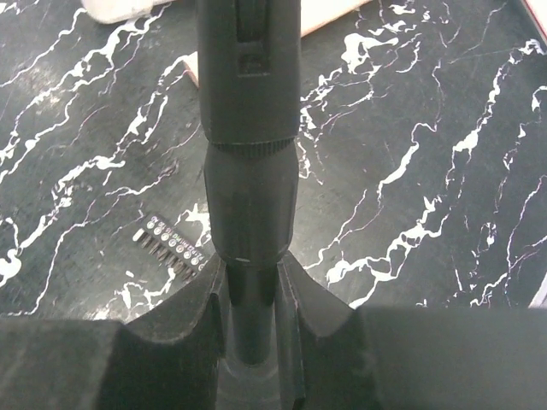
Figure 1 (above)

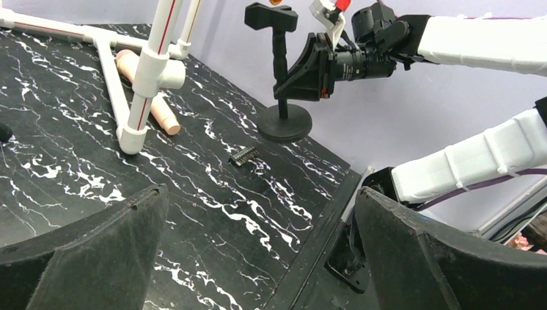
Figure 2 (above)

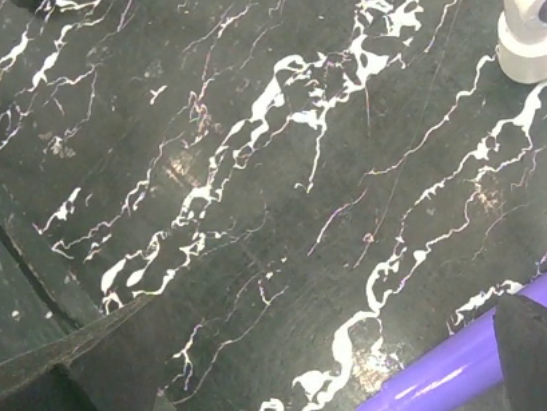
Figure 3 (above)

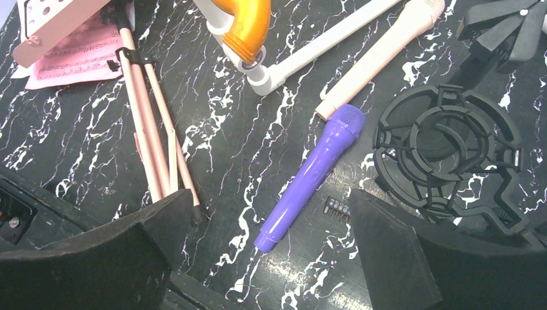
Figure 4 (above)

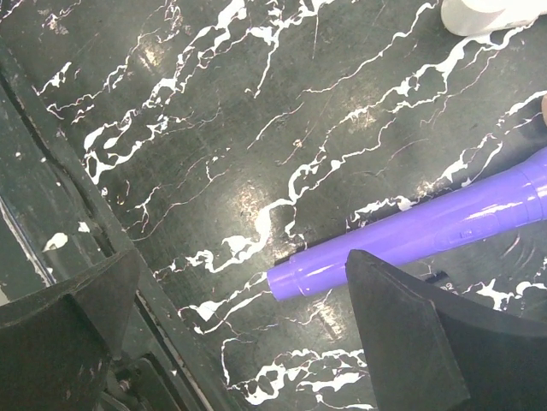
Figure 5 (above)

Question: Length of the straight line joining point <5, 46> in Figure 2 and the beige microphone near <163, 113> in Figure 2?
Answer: 30.8 centimetres

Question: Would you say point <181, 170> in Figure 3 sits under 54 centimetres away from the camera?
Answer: yes

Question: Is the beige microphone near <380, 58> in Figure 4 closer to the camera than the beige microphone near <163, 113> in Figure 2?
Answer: yes

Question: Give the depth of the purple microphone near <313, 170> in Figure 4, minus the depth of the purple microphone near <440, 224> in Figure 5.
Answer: 14.3 centimetres

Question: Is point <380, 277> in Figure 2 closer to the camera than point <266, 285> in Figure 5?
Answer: yes

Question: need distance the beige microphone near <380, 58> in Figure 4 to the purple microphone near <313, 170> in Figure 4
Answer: 18.8 centimetres

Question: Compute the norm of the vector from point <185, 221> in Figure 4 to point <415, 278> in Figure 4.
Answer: 10.4 centimetres

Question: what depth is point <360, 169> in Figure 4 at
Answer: 39.8 centimetres

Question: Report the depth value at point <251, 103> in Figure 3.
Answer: 38.7 centimetres

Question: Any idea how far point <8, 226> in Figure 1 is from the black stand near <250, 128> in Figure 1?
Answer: 25.8 centimetres

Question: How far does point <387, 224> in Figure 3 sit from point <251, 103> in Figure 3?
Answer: 12.3 centimetres

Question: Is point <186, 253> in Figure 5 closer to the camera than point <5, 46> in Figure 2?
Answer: yes

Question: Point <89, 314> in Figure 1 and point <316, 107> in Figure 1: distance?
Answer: 23.5 centimetres

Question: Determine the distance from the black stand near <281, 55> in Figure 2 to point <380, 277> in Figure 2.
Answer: 45.8 centimetres

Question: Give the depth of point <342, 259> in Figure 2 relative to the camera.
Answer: 51.1 centimetres

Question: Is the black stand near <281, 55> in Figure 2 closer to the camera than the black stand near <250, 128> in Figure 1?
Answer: no

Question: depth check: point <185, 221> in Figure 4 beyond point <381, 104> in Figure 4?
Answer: no

